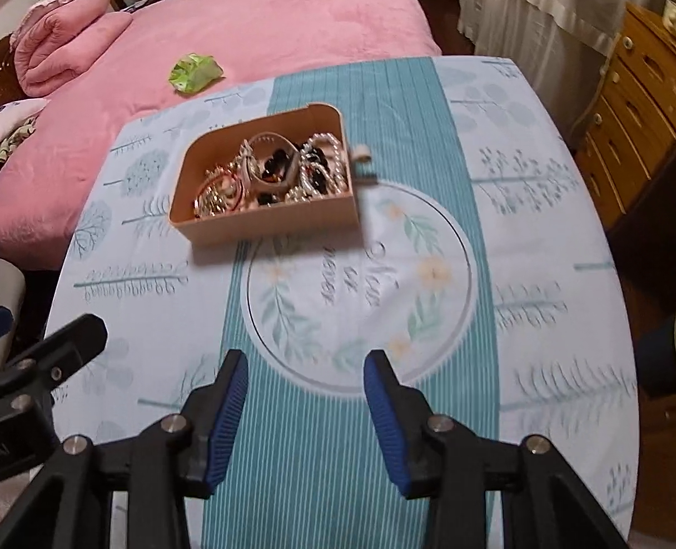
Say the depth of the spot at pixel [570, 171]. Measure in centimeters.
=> That's 29.8 cm.
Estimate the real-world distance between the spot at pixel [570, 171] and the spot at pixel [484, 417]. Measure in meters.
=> Around 0.272 m, point to point.
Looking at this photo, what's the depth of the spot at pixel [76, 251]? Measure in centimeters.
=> Roughly 37.1 cm from the viewpoint.
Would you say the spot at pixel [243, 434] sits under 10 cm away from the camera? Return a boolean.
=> false
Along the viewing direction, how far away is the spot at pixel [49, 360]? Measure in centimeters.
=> That's 8.8 cm.
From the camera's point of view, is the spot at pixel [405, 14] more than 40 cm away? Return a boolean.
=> true
